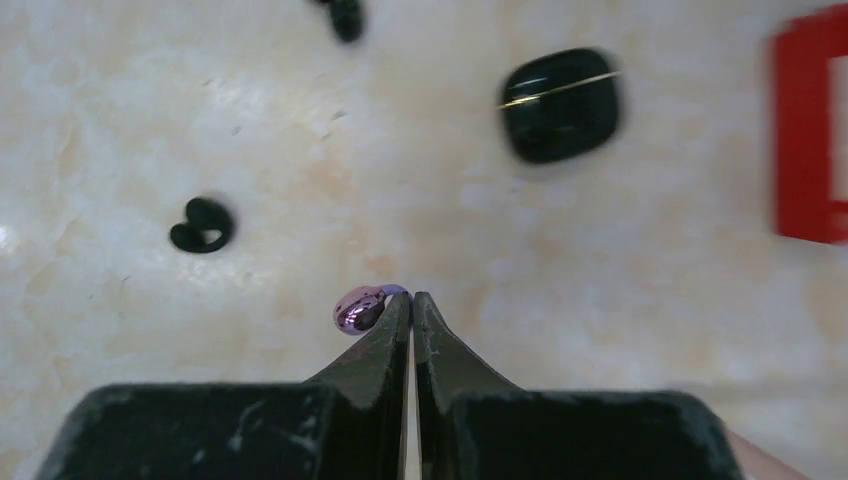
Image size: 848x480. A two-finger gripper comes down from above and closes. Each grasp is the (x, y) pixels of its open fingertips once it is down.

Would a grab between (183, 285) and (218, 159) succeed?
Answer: Yes

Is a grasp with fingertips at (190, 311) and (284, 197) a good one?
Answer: No

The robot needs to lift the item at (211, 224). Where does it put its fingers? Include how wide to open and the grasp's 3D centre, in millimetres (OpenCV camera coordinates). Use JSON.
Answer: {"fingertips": [[177, 269], [227, 180]], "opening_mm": 48, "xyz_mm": [-100, -8, 194]}

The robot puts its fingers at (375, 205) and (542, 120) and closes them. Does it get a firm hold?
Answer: No

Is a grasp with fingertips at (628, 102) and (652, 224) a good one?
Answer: No

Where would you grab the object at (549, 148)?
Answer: [[475, 134], [629, 85]]

